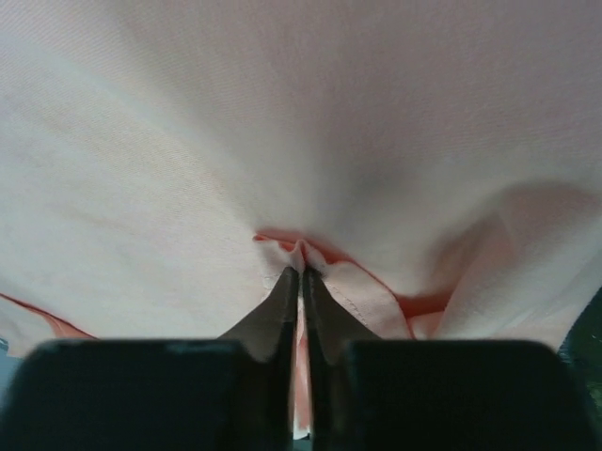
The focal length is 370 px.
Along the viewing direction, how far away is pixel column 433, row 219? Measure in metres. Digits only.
0.115
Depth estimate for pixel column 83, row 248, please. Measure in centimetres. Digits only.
20.8
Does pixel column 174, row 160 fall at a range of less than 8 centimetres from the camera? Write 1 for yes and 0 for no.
0
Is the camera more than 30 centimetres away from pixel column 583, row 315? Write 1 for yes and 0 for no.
0
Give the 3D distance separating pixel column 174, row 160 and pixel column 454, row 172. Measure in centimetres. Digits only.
9.3
